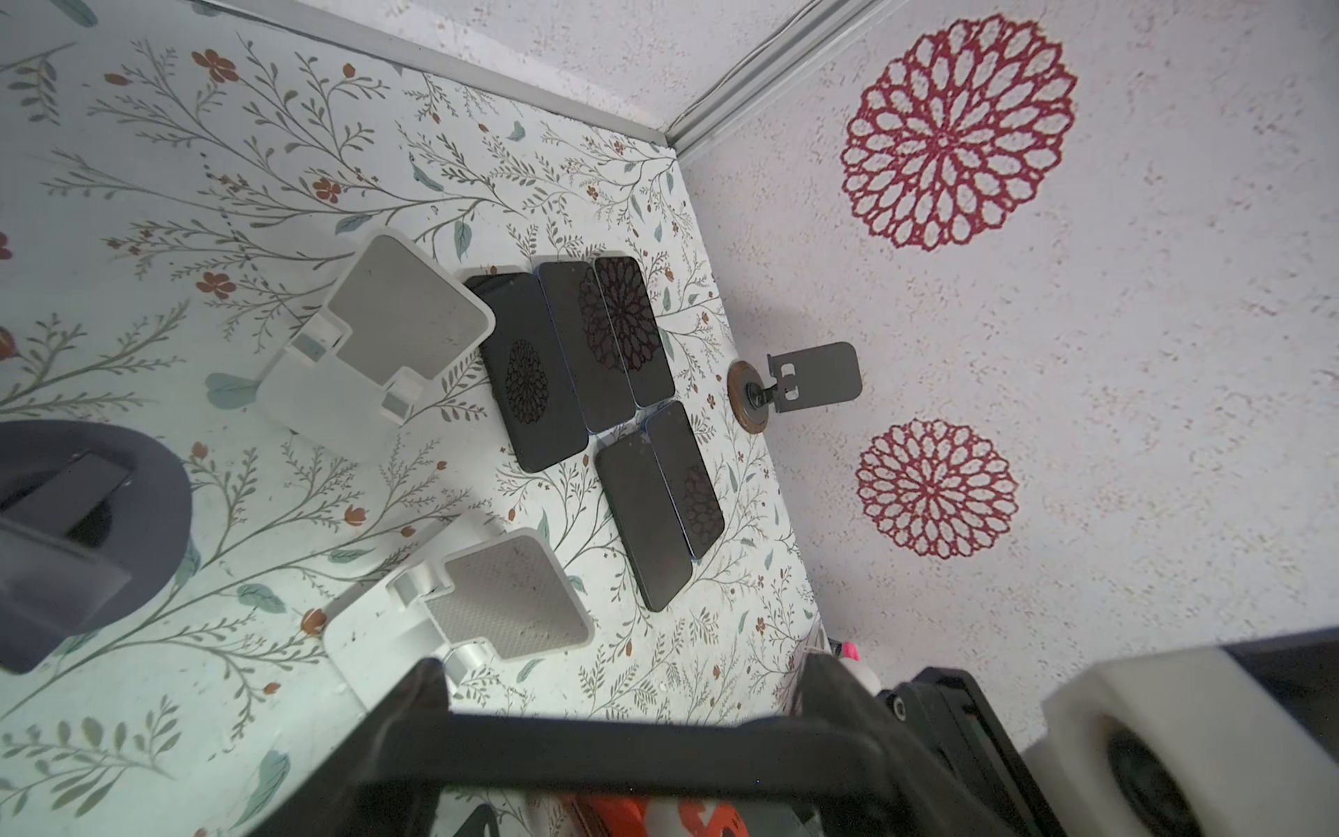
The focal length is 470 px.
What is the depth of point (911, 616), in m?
0.64
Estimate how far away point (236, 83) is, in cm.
27.5
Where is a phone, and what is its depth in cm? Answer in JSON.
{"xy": [625, 463], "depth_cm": 42.6}
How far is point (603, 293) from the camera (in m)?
0.45
